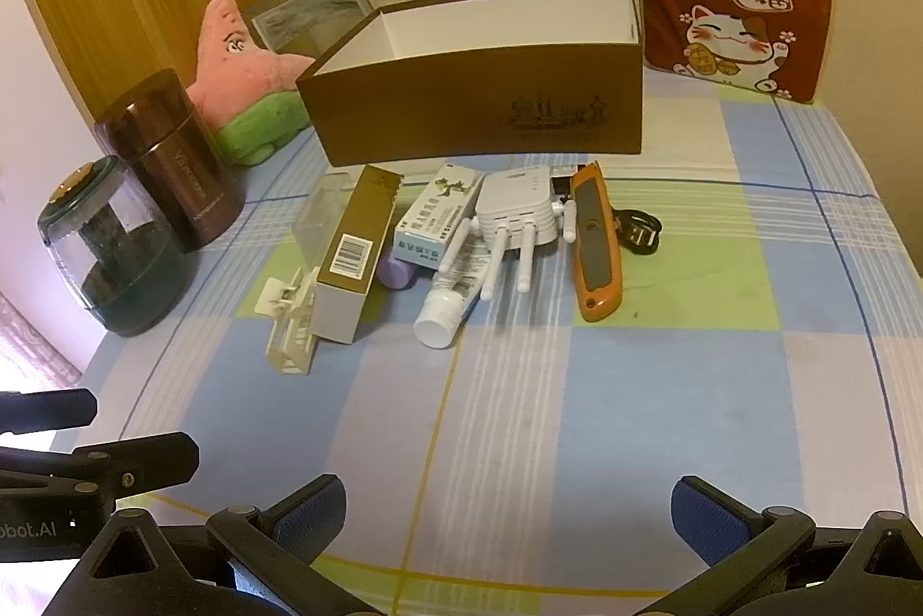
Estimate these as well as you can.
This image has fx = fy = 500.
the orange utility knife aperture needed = 2.9 cm
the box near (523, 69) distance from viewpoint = 38.9 cm
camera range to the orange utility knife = 34.0 cm
